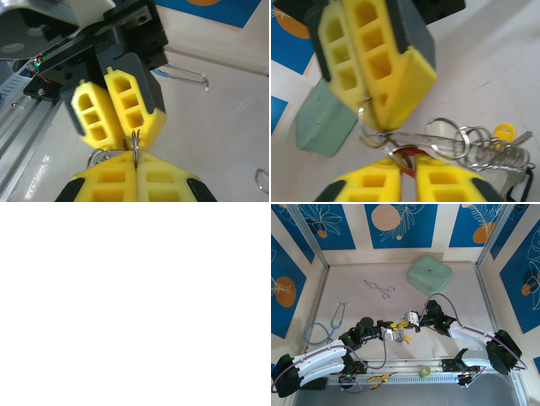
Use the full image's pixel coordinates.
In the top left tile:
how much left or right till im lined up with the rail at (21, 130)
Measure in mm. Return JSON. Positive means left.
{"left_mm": 193}
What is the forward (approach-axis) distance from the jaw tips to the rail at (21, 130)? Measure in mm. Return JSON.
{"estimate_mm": 154}
